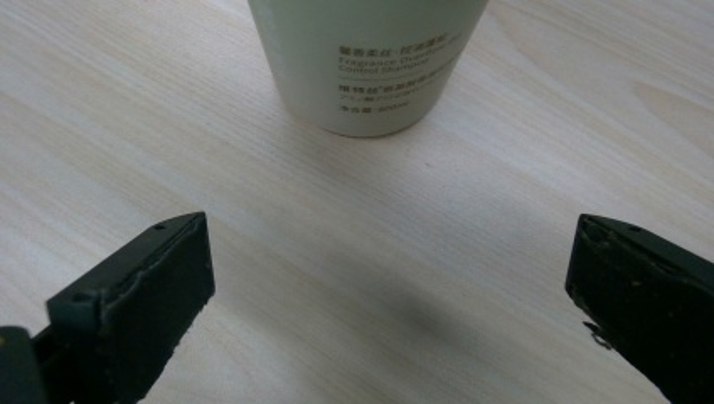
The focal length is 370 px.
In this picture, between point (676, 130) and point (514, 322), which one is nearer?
point (514, 322)

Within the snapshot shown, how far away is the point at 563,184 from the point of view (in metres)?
0.156

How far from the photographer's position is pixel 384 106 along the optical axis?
0.130 meters

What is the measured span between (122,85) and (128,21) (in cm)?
3.2

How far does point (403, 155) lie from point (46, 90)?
0.154 metres

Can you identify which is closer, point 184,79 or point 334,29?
point 334,29

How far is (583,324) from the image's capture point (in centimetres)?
14.3

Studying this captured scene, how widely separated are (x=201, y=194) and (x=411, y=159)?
8.8 cm

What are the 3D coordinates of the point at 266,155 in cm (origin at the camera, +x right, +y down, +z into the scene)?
(-3.7, -1.9, 15.3)

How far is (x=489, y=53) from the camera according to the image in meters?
0.168

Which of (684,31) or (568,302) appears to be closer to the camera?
(568,302)

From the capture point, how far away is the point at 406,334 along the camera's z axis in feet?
0.458

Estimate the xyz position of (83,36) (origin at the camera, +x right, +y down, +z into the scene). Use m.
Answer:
(-0.121, -0.073, 0.161)

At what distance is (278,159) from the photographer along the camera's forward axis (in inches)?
6.01

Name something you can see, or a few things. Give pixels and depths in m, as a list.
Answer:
- bottle (371, 58): 0.101 m

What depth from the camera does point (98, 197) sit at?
0.145 m

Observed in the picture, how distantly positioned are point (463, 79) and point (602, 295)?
0.376ft

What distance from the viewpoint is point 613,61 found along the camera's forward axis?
0.170m
